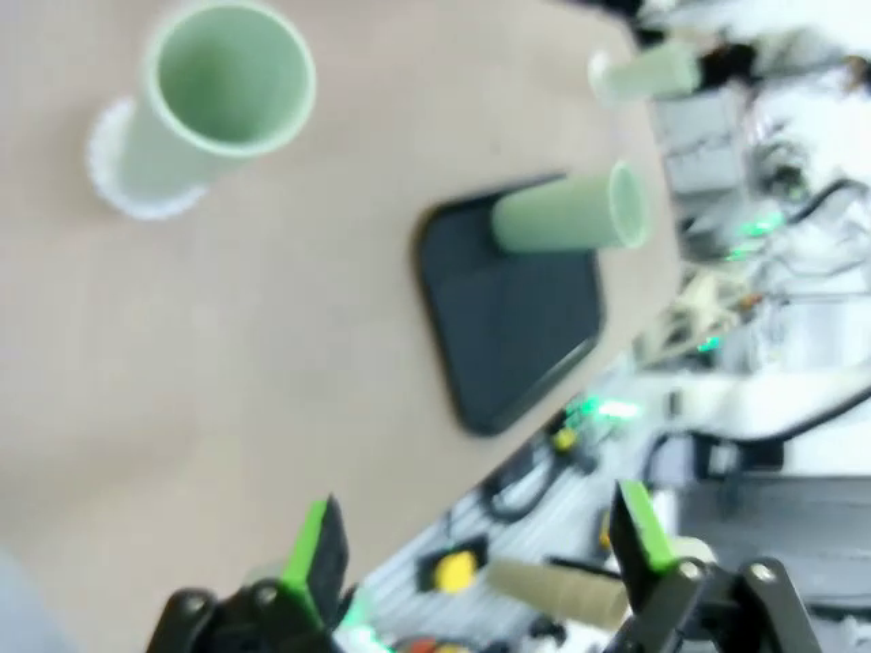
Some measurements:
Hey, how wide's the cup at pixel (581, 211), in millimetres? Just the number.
76
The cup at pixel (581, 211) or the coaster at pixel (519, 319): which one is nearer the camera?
cup
